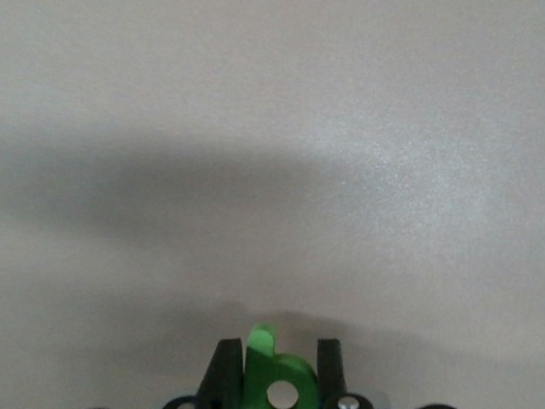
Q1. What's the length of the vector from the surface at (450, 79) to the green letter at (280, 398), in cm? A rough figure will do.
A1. The distance of the surface at (450, 79) from the green letter at (280, 398) is about 13 centimeters.

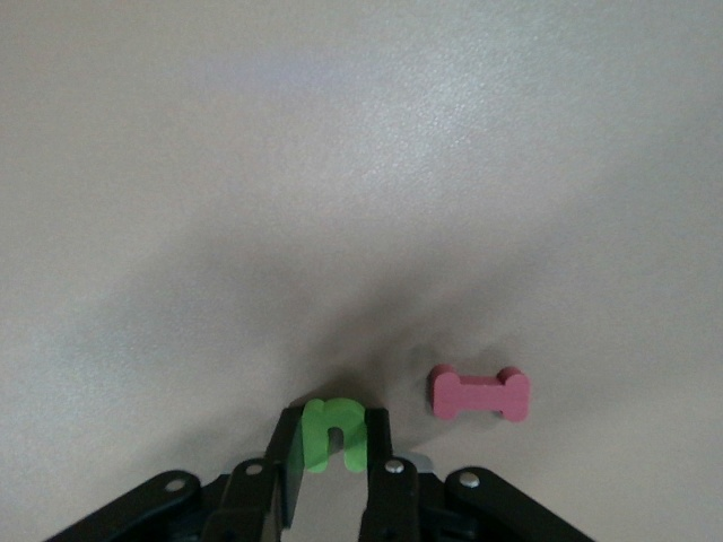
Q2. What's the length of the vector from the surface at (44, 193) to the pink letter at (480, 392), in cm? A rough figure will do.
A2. The distance of the surface at (44, 193) from the pink letter at (480, 392) is about 16 centimeters.

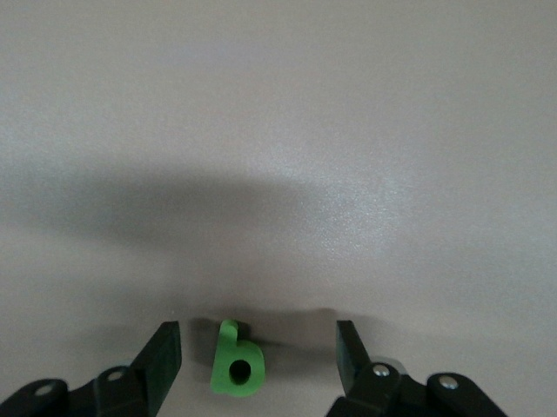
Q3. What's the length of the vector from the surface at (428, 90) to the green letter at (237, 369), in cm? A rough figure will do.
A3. The distance of the surface at (428, 90) from the green letter at (237, 369) is about 16 centimeters.

